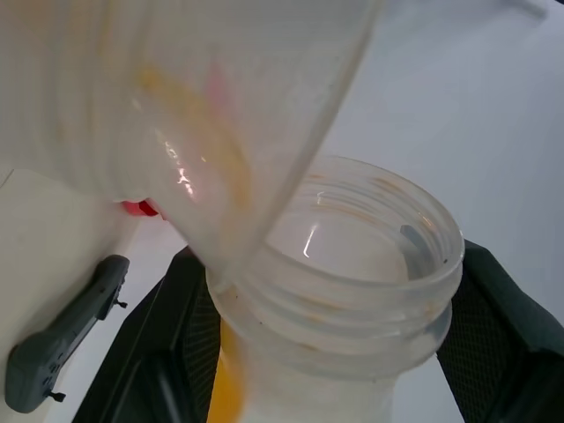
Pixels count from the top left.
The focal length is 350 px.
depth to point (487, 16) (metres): 0.828
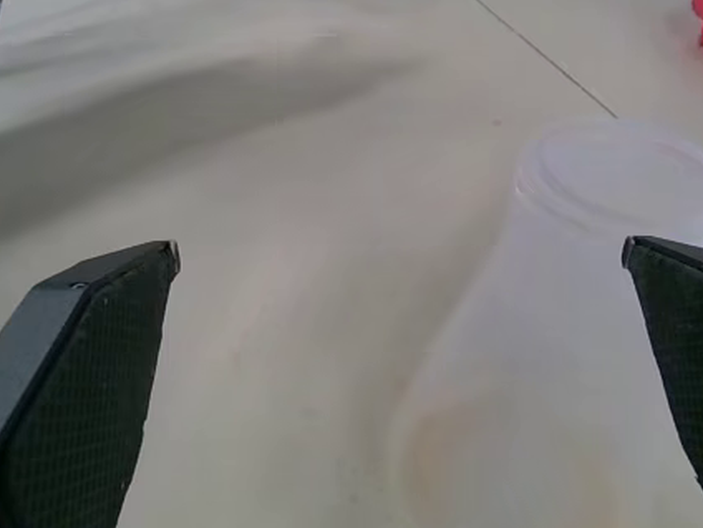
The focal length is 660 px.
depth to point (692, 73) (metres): 0.497
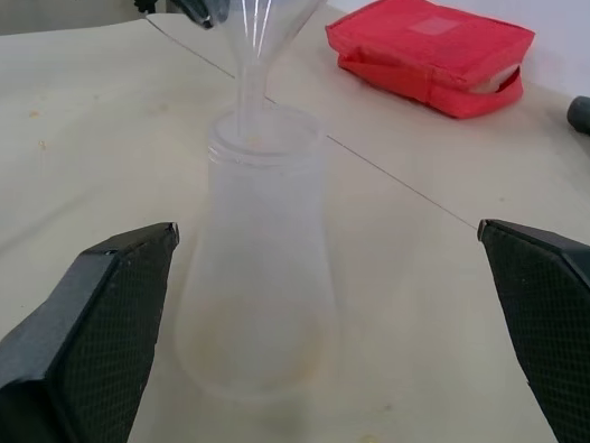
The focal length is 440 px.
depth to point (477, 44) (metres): 0.545
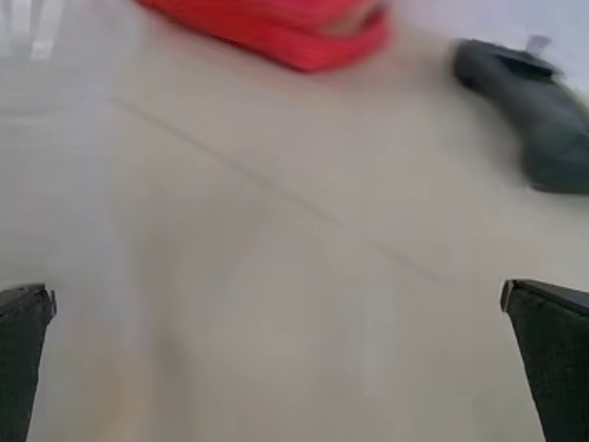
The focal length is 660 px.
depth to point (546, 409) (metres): 0.089
